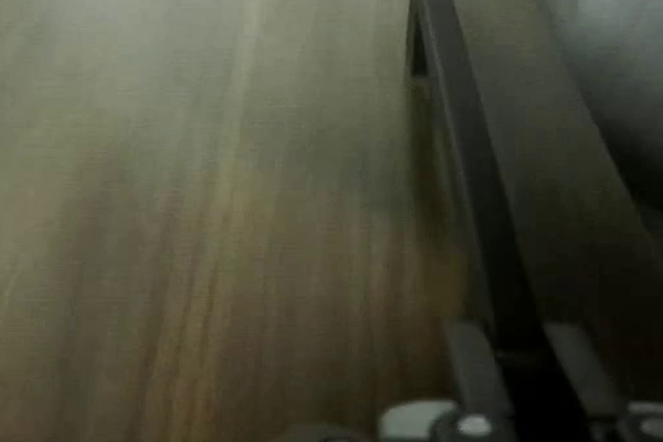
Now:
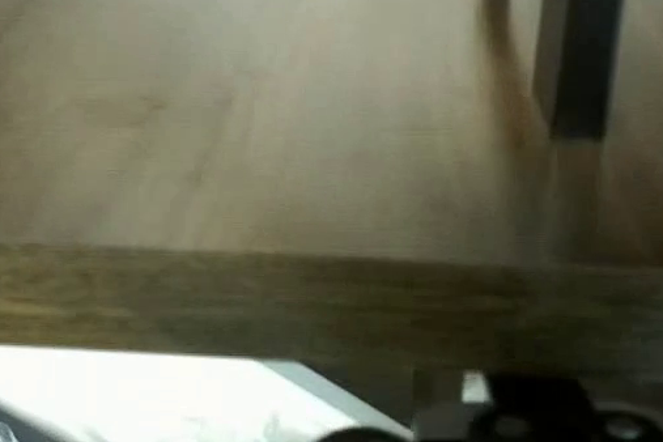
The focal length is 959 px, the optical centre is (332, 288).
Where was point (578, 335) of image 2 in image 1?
moved
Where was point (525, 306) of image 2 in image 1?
moved
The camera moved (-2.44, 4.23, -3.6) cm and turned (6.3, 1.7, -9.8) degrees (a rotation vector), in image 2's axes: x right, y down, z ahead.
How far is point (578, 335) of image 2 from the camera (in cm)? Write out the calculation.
In image 1: it moved, so can't triangulate
Estimated depth ≈ 13.4 cm
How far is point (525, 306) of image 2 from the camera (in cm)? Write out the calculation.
In image 1: it moved, so can't triangulate
Estimated depth ≈ 13.2 cm
